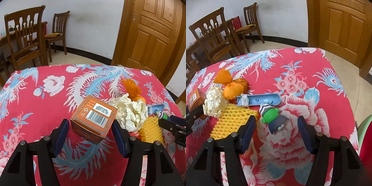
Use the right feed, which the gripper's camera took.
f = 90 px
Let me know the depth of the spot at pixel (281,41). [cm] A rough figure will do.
142 cm
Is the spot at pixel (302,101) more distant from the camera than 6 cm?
yes
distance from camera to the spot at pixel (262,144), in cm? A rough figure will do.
11 cm
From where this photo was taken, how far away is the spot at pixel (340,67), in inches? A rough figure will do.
37 in
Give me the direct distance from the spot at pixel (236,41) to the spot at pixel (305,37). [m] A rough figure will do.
1.02 m
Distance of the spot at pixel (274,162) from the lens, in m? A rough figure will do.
0.09 m
